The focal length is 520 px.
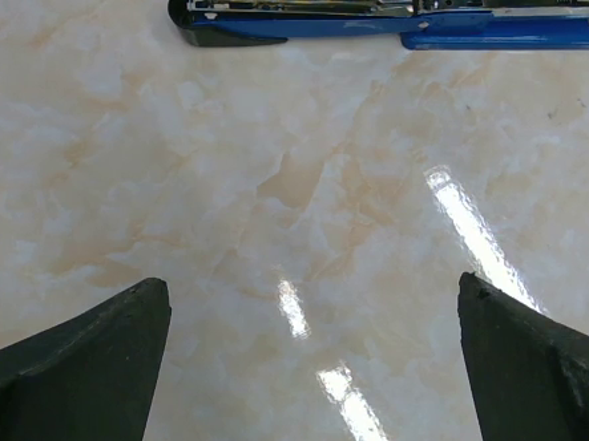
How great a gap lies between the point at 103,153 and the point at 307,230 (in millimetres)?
125

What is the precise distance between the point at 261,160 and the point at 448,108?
0.394 feet

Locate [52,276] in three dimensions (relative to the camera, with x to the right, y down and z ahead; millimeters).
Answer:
(-133, 31, 287)

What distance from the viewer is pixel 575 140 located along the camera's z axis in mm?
321

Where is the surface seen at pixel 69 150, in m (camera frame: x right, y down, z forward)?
(-0.128, -0.040, 0.297)

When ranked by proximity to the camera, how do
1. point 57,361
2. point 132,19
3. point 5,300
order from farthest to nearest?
point 132,19, point 5,300, point 57,361

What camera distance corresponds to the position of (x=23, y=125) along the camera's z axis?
0.297 m

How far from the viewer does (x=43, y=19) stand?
307 mm

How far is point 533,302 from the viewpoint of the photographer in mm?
305

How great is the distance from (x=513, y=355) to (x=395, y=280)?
0.652 feet

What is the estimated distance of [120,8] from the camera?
1.020 ft

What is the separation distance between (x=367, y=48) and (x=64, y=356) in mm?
276

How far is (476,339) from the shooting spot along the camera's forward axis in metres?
0.129

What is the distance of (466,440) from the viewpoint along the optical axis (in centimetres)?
29.1

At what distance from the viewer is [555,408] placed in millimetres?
85

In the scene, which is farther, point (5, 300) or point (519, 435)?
point (5, 300)

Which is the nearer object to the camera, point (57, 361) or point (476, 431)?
point (57, 361)

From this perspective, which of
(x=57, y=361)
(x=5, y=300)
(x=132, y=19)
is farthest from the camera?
(x=132, y=19)

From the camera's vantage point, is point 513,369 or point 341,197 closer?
point 513,369

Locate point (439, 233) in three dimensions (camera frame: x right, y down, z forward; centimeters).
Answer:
(8.6, 0.8, 30.7)

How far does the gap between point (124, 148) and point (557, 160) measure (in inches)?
10.33

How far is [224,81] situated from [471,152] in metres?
0.155

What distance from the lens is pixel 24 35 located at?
30.4cm
